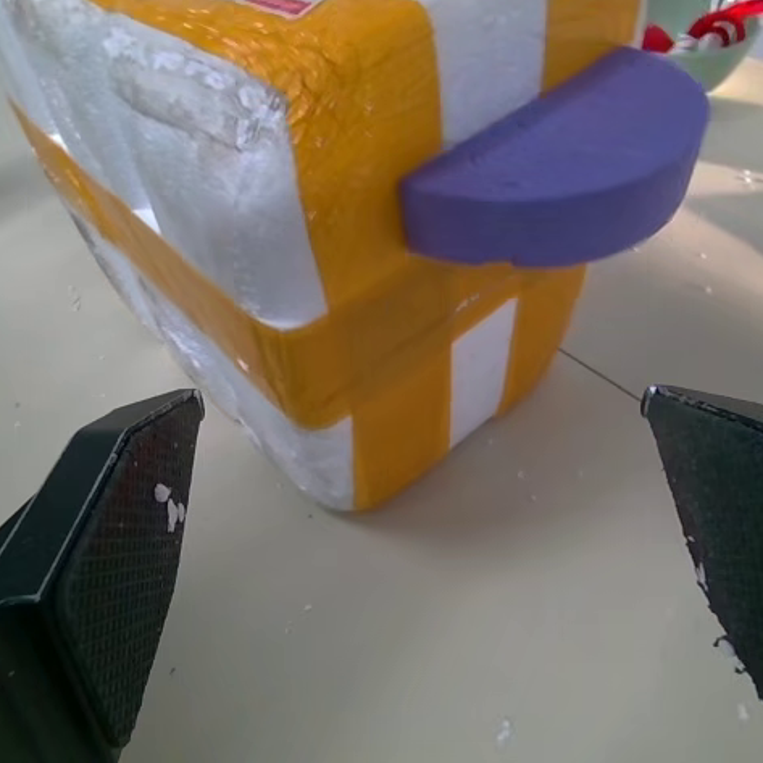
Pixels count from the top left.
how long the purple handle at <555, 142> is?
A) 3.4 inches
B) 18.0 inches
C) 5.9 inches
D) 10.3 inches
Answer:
A
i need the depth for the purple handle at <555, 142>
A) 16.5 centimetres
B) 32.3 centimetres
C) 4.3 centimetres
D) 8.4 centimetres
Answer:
A
